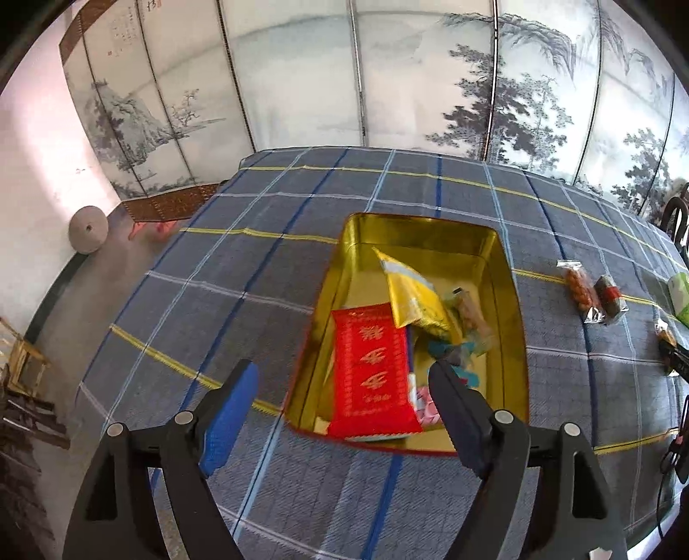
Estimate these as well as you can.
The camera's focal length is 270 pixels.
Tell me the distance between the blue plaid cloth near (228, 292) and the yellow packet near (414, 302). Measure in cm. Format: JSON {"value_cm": 22.2}
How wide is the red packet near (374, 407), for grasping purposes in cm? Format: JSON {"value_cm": 5.2}
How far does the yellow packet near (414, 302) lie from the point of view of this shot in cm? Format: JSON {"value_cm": 20.2}
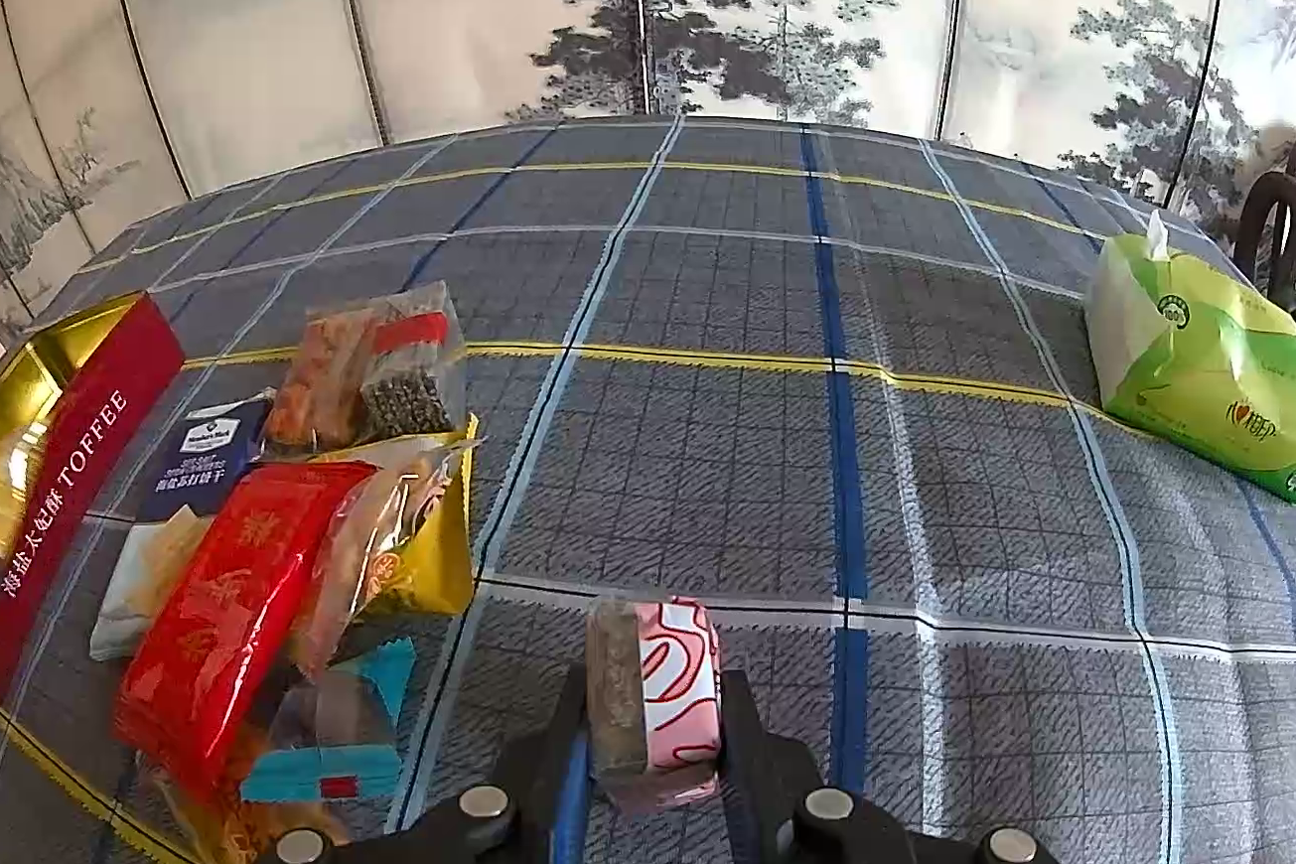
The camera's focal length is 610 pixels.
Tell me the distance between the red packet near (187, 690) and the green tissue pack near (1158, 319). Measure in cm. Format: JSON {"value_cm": 35.0}
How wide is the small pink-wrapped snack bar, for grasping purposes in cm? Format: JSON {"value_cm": 2.3}
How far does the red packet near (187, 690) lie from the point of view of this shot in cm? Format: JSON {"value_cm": 12.1}
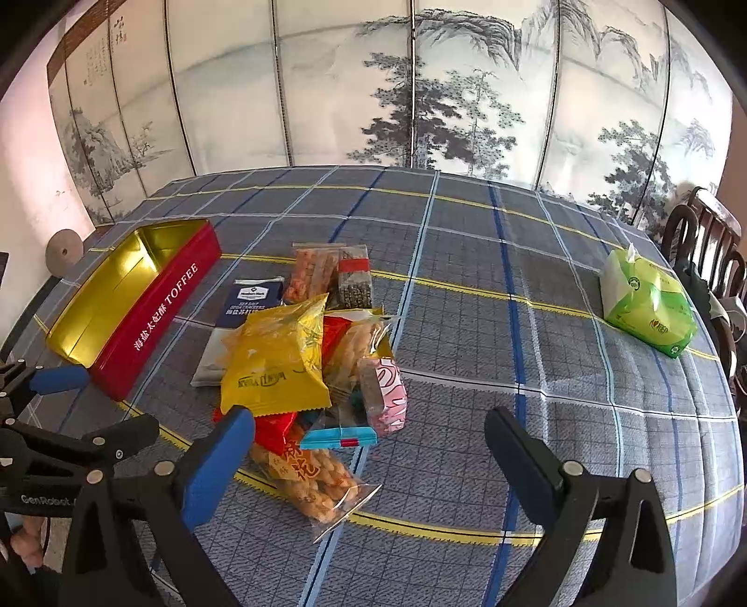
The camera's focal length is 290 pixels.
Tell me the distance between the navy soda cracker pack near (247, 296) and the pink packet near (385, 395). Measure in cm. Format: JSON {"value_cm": 17.1}
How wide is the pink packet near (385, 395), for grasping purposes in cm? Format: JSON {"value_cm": 2.3}
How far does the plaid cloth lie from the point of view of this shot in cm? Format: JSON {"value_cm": 29.1}
